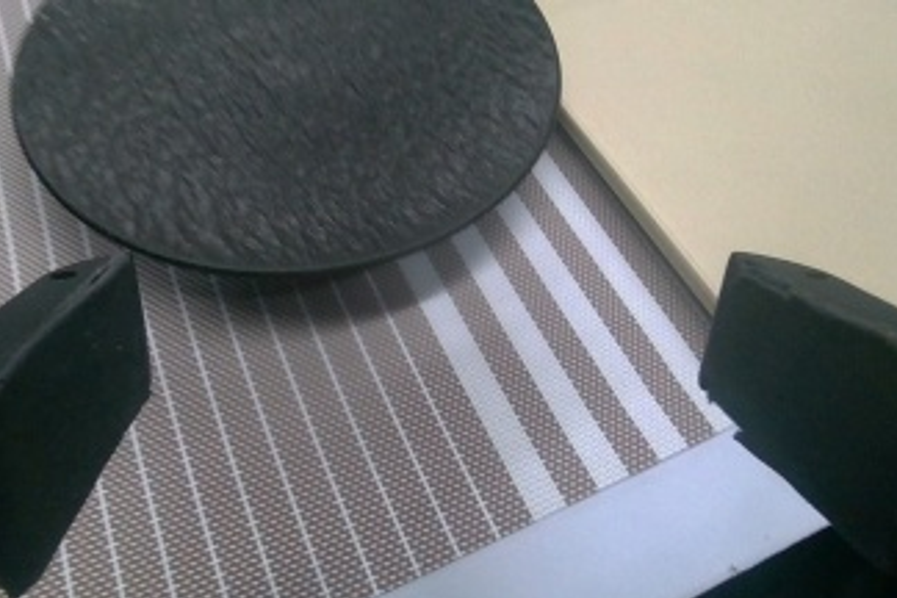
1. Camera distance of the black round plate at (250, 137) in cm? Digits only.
22.9
